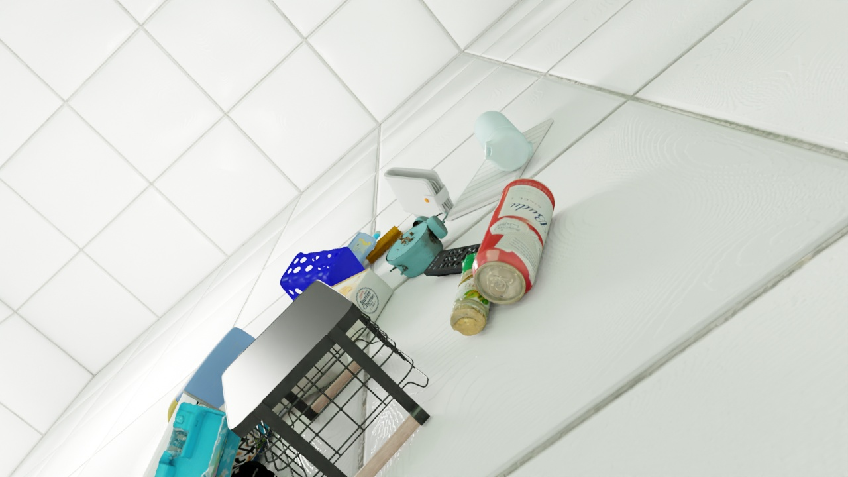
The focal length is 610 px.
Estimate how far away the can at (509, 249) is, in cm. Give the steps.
Opposite edges: (531, 179), (495, 303)
Physical size ≈ 14.7 cm
Size in the image = √((531 - 495)² + (303 - 179)²) = 129 px
Depth = focal length × physical size / size in the image = 610 × 14.7 / 129 = 69.5 cm
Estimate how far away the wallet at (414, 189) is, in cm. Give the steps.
Opposite edges: (385, 172), (452, 207)
Physical size ≈ 13.3 cm
Size in the image = √((452 - 385)² + (207 - 172)²) = 76 px
Depth = focal length × physical size / size in the image = 610 × 13.3 / 76 = 106.8 cm
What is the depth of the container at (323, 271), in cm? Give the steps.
Opposite edges: (279, 284), (356, 256)
Physical size ≈ 14.2 cm
Size in the image = √((356 - 279)² + (284 - 256)²) = 82 px
Depth = focal length × physical size / size in the image = 610 × 14.2 / 82 = 105.6 cm
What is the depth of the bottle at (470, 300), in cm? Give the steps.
Opposite edges: (475, 253), (458, 331)
Physical size ≈ 9.0 cm
Size in the image = √((475 - 458)² + (331 - 253)²) = 80 px
Depth = focal length × physical size / size in the image = 610 × 9.0 / 80 = 68.6 cm
